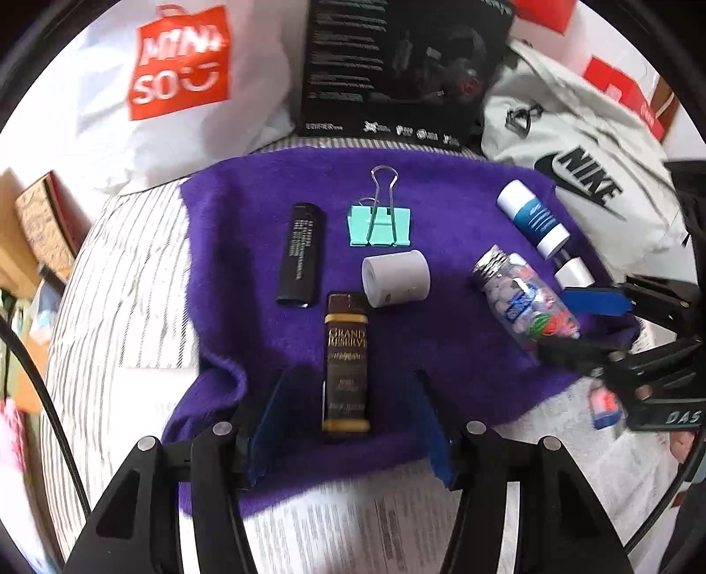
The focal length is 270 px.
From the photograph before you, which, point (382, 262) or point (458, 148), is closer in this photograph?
point (382, 262)

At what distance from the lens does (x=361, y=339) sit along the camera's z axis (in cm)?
13.7

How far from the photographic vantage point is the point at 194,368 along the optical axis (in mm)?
131

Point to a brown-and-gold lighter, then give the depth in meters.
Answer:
[347, 362], 0.130 meters

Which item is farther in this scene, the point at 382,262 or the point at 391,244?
the point at 391,244

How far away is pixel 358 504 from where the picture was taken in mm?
109

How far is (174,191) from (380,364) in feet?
0.777

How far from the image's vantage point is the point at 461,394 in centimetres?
13.8

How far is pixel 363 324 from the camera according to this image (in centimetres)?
14.2

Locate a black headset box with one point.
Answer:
[397,66]

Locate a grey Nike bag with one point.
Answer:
[583,168]

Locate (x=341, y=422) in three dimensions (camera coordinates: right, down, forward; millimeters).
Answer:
(-4, 52, 115)

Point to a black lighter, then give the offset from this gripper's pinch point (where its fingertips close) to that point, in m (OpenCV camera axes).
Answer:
(300,256), offset (-0.029, -0.065, 0.027)

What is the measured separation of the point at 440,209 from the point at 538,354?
0.146 meters

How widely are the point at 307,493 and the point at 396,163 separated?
0.770 feet

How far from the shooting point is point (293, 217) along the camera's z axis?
6.84 inches

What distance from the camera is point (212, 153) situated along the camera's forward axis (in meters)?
0.195

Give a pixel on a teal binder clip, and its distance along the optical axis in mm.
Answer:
(381, 225), 175 mm

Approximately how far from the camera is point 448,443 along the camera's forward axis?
7.0 centimetres

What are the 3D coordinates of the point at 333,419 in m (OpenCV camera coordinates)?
(-0.007, 0.051, 0.115)

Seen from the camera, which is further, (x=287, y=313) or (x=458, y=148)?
(x=458, y=148)

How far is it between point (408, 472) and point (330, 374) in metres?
0.067

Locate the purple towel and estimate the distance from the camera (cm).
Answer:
(446, 186), 21.9 cm
